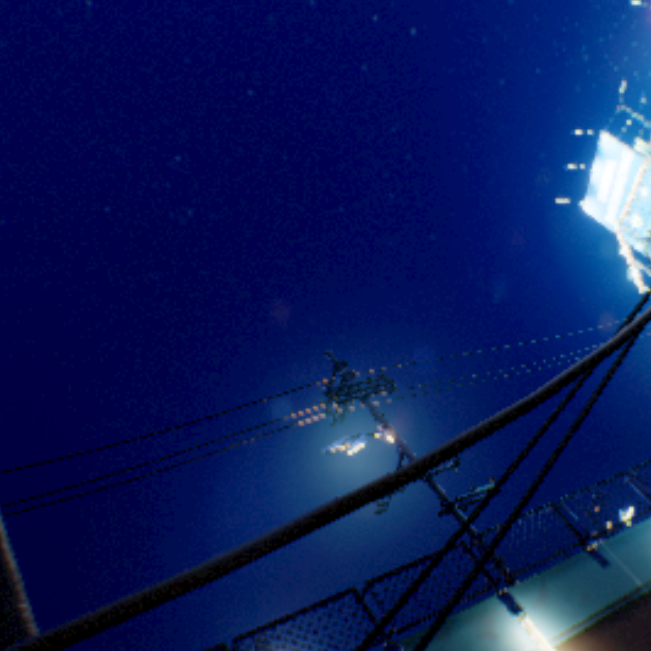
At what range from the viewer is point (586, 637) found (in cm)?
1436

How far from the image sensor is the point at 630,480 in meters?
18.0

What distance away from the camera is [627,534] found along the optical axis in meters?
16.6

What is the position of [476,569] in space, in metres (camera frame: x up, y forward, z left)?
(-1.21, 3.83, -0.77)

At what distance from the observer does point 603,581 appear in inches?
608

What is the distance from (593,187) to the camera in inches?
891

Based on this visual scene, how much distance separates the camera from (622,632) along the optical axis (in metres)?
14.5

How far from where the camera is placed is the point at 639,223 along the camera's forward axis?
21339 millimetres

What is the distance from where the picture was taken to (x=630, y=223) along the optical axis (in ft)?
71.2

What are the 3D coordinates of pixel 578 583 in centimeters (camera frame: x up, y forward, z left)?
(-528, 1533, -521)

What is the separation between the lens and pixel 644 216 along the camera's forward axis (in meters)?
21.1

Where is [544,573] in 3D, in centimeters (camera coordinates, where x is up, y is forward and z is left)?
(-507, 1543, -451)
